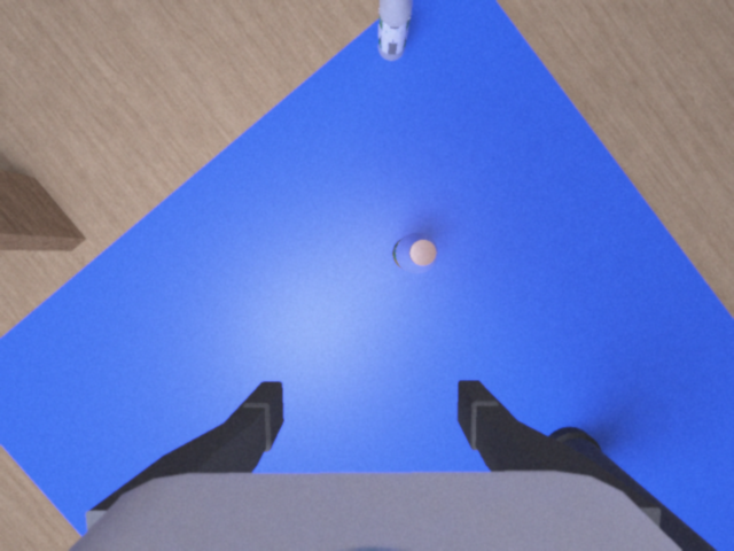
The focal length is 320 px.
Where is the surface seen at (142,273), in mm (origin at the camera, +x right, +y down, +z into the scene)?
(-370, -3, 532)

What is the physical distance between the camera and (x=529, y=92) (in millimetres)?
506

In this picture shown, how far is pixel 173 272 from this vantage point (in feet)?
1.743

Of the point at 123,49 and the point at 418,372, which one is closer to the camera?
the point at 418,372

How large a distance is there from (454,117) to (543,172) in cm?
16.6

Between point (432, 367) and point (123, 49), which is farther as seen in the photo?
point (123, 49)

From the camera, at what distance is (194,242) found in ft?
1.732

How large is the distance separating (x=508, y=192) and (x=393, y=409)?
402mm

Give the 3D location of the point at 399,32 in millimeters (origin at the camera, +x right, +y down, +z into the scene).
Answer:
(45, -335, 444)

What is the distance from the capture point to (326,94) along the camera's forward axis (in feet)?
1.675

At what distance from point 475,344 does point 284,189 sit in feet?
1.317

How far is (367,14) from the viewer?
4.423ft

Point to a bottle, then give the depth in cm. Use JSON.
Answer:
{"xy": [418, 253], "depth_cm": 37.2}

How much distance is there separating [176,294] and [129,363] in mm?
144

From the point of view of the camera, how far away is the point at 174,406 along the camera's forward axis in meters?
0.545

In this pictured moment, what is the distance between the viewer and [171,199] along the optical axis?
1.719 ft

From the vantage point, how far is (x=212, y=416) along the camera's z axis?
545mm

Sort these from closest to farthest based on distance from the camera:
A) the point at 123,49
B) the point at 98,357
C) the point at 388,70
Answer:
the point at 388,70 < the point at 98,357 < the point at 123,49
